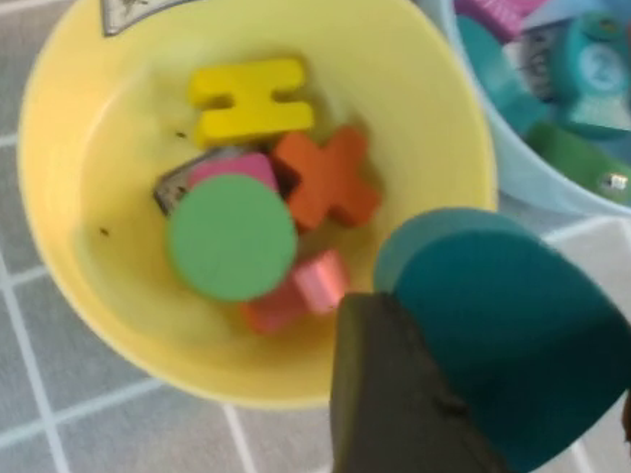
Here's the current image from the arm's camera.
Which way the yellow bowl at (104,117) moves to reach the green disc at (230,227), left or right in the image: right.
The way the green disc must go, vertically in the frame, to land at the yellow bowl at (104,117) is up.
